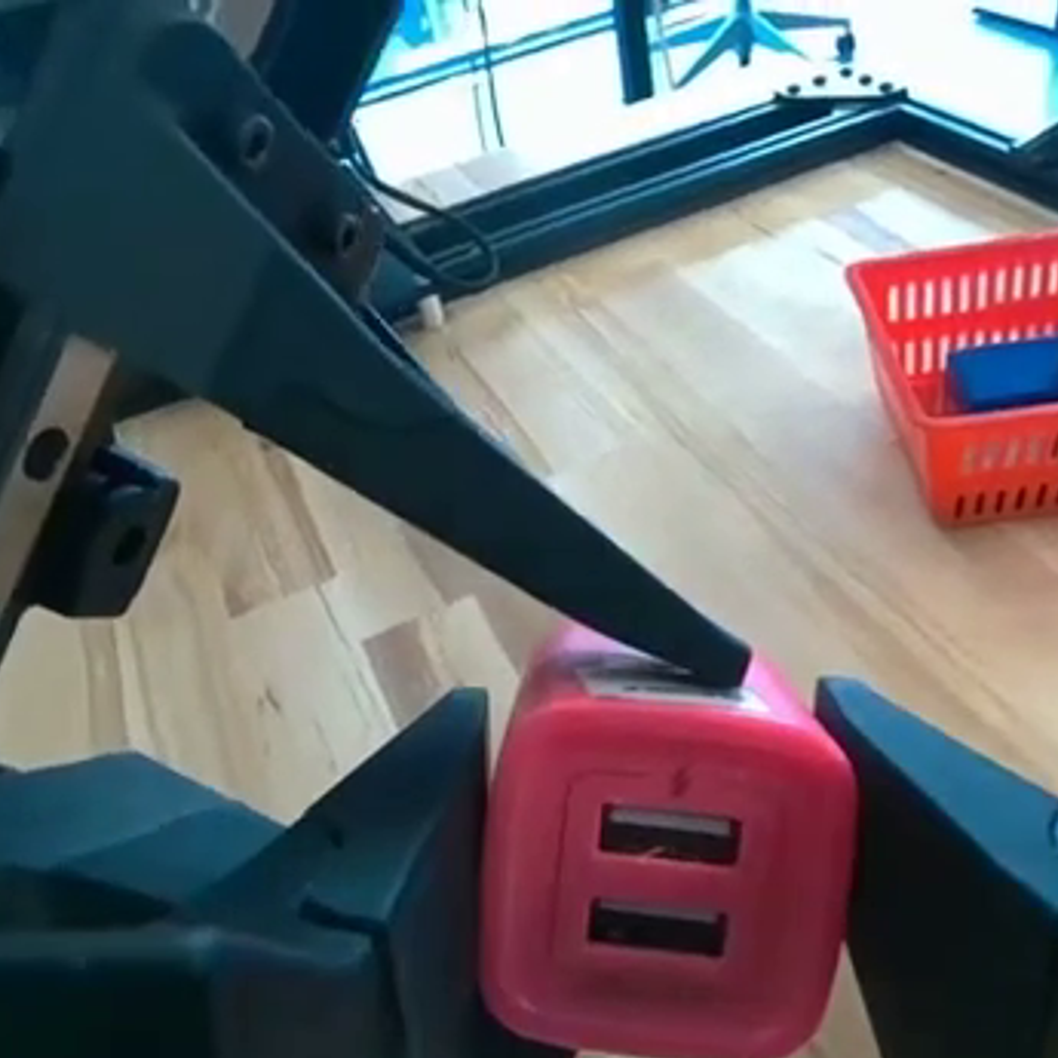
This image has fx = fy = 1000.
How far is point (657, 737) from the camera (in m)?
0.08
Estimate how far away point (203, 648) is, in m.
0.38
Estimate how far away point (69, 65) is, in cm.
8.1
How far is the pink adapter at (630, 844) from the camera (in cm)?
8.3
